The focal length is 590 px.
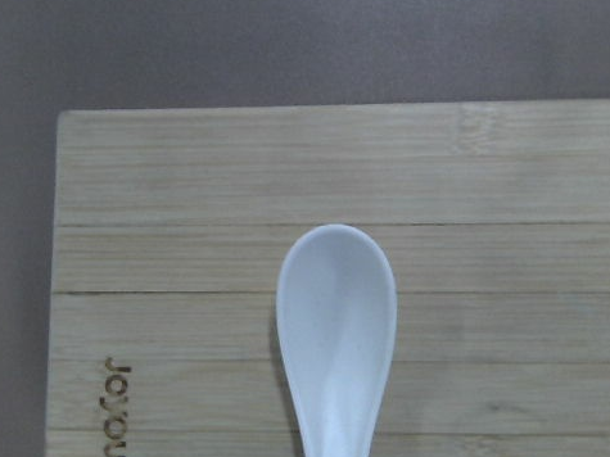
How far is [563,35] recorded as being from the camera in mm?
214

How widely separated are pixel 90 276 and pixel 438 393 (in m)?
0.123

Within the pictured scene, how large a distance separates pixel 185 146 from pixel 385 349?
0.315 ft

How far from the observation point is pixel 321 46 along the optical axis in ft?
0.714

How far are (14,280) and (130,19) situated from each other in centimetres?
10.5

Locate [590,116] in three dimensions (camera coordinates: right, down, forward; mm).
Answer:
(96, -38, 202)

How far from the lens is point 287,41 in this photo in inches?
8.59

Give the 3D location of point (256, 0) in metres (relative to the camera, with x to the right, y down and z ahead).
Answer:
(-0.018, -0.084, 0.221)

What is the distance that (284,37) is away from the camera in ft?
0.717

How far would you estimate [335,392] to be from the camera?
18.2cm

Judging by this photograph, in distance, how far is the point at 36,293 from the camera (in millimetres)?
210

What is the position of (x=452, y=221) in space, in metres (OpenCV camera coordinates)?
(0.049, -0.002, 0.199)

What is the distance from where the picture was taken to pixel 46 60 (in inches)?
8.69

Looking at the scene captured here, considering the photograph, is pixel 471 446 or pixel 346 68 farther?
pixel 346 68

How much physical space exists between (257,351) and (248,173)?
0.060 metres

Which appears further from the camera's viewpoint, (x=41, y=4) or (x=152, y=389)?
(x=41, y=4)

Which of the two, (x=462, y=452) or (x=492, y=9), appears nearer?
(x=462, y=452)

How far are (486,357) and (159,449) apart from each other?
111mm

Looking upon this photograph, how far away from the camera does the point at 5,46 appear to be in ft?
0.729

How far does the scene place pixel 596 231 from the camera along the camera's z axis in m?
0.197

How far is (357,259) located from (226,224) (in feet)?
0.156
